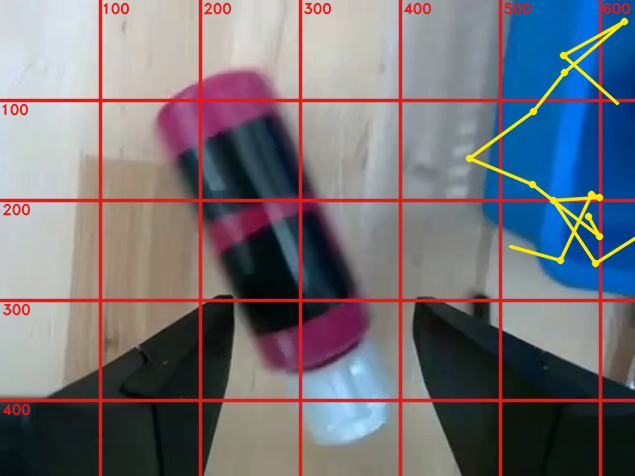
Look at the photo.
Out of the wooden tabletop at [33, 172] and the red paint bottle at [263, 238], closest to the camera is the red paint bottle.
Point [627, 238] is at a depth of 0.14 m.
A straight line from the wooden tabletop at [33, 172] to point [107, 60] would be 0.04 m long.
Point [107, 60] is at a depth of 0.13 m.
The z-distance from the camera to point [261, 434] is 0.14 m.
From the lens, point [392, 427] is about 0.15 m away.
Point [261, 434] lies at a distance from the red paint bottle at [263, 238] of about 0.08 m.
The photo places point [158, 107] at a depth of 0.13 m.
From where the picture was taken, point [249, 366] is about 0.14 m away.
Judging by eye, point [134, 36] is 0.13 m from the camera.
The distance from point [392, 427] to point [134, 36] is 0.15 m.
